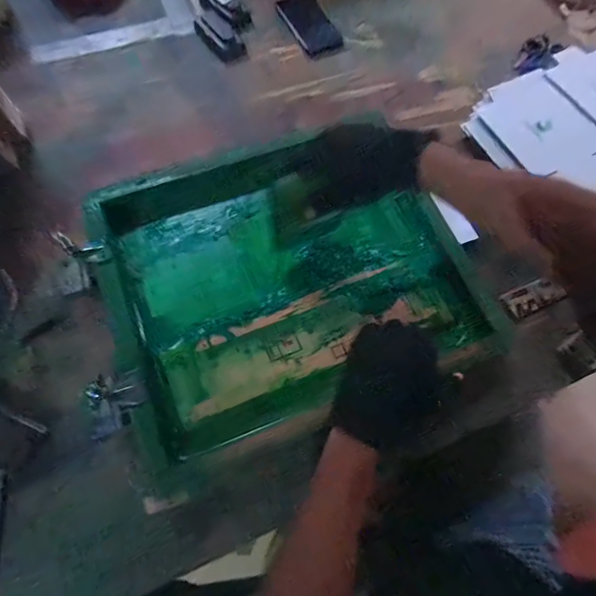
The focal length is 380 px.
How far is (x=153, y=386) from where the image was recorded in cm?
43.7

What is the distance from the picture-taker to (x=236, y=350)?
0.463 m

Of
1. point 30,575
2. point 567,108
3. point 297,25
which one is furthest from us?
point 297,25

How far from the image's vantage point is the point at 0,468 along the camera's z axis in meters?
0.418

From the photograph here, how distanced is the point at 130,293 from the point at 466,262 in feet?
1.446

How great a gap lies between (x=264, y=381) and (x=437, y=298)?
0.832 ft

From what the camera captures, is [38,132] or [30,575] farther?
[38,132]

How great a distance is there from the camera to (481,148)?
0.563 m

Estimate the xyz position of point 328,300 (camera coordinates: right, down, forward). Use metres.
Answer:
(0.040, 0.004, 0.493)

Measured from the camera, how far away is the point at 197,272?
504mm

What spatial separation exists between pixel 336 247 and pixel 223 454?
0.298 meters

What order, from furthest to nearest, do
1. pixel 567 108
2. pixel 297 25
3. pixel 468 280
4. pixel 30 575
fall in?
1. pixel 297 25
2. pixel 567 108
3. pixel 468 280
4. pixel 30 575

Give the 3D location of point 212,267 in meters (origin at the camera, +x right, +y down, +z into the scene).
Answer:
(-0.114, -0.041, 0.508)

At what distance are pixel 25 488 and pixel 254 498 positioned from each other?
0.251m

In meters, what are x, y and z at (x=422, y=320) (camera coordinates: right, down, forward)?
(0.164, 0.029, 0.498)

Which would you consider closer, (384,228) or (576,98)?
(384,228)

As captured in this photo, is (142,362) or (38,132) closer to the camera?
(142,362)

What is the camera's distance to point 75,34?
668 millimetres

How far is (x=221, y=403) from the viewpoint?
43.6cm

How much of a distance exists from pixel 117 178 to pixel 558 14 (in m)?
2.134

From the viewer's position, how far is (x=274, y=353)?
0.465 m

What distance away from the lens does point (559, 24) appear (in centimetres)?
171.3

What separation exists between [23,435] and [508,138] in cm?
74.9
